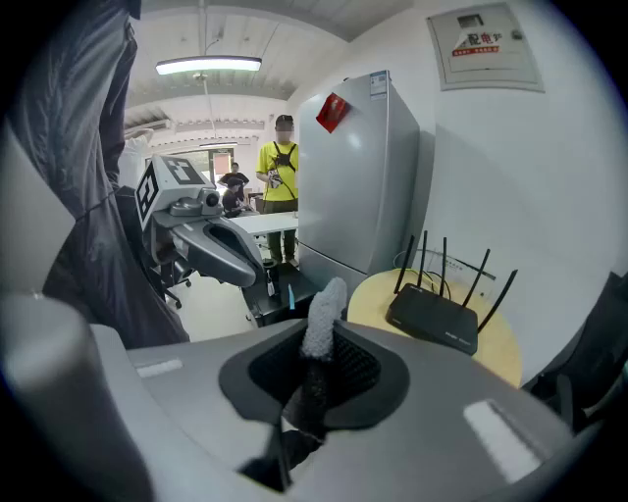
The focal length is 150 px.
Operator: What's the distance to the grey cloth located at <323, 312> from the camera position?
Robot: 9.9cm
Operator: What's the distance to the yellow vest located at <284, 176> from the camera position?
Robot: 141.2cm
Operator: Of the grey fridge located at <363, 176> and the router located at <432, 319>, which sits deeper in the scene?
Robot: the grey fridge
Operator: Give the depth of point <417, 276> relative to the camera.
Robot: 54.7cm
Operator: The yellow vest located at <284, 176> is how far from the router located at <432, 319>?
Robot: 157.0cm
Operator: How far does point <430, 260> lie from the point of view of this shot?
Robot: 63.6cm
Operator: In the actual world, the grey cloth located at <323, 312> is how far from the grey fridge located at <363, 176>?
Robot: 56.2cm
Operator: If you measured from the camera, would point <258, 293> or point <393, 318> be closer?
Robot: point <393, 318>
